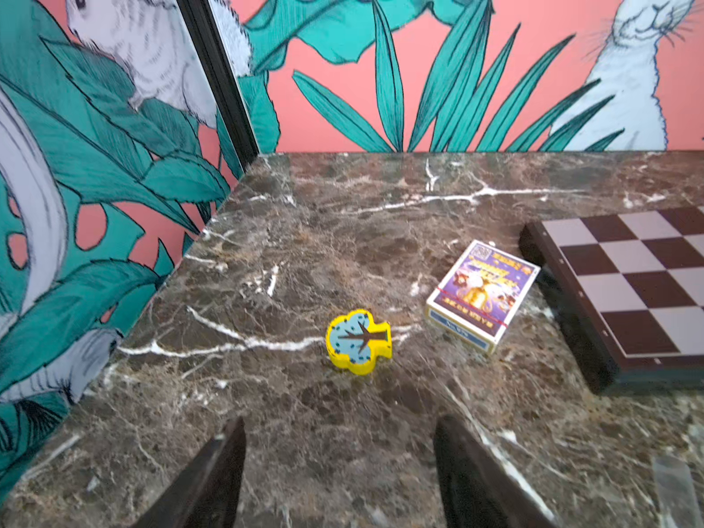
> What's the spacing between the jaw tips and the yellow clock-shaped toy at x=357, y=341? Answer in a sentence.
Distance from the claw tips to the yellow clock-shaped toy at x=357, y=341 is estimated at 153 mm.
